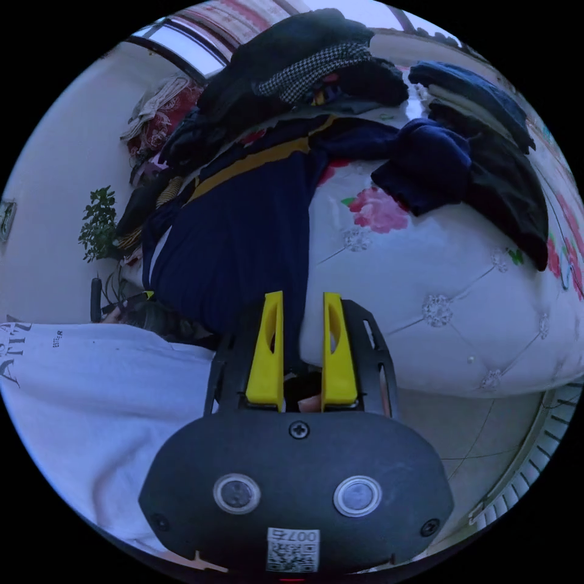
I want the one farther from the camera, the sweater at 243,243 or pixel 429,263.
The sweater at 243,243.
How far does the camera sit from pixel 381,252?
~17.8 cm.
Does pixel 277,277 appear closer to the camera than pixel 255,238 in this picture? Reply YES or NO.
YES.
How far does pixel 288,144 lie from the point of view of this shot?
~30.2 cm.
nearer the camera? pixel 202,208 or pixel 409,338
Pixel 409,338.
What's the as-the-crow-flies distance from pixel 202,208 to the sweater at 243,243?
~23.4 cm.
